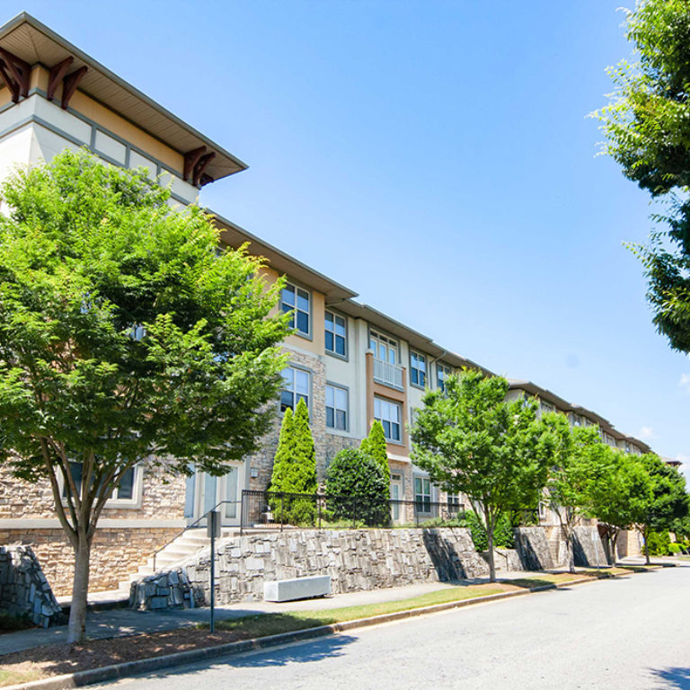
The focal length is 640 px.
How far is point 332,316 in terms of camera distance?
28.7 metres

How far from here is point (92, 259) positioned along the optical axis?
998 cm

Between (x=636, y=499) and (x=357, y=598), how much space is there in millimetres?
27744

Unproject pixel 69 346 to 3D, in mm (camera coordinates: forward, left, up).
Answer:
(10414, 4481, -22)

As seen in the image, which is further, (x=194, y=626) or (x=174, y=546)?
(x=174, y=546)

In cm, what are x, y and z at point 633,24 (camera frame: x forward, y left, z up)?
(838, -378, 419)

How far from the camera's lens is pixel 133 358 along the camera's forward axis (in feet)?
33.2

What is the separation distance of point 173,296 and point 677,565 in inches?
1853

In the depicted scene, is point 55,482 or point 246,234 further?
point 246,234

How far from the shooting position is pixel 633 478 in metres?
40.2

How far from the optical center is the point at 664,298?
856 cm

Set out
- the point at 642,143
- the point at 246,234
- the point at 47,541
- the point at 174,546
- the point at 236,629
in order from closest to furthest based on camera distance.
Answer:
the point at 642,143 < the point at 236,629 < the point at 47,541 < the point at 174,546 < the point at 246,234

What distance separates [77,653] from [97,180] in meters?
7.89

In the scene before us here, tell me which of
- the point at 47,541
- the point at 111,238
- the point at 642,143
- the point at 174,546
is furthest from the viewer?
the point at 174,546

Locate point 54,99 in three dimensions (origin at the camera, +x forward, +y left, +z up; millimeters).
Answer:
(16938, 7692, 6503)

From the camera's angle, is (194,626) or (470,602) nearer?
(194,626)

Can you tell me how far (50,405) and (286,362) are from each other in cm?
380

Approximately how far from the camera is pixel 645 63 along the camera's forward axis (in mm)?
8617

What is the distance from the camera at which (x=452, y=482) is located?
22.8m

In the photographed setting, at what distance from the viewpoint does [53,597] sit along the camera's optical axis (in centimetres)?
1279

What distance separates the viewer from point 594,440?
1384 inches

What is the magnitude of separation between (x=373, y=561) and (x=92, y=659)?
12.8 m

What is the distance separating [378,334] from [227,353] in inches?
819
